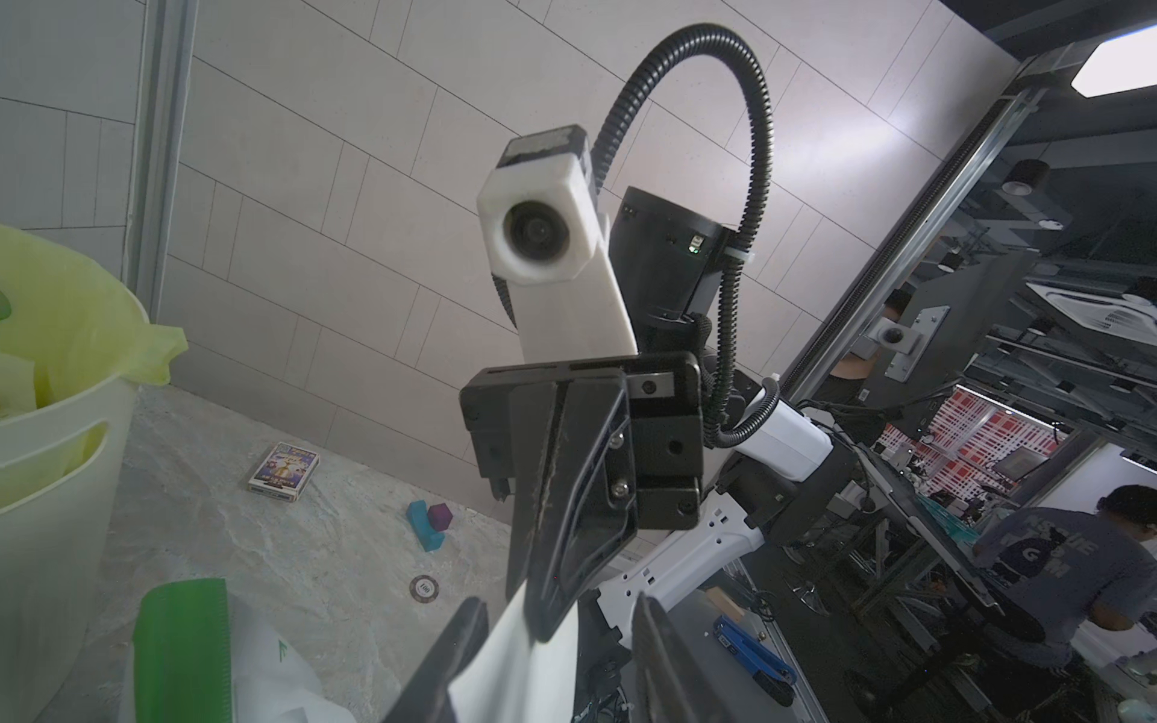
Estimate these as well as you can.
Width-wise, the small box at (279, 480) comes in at 6.7 centimeters.
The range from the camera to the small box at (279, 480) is 56.4 centimeters.
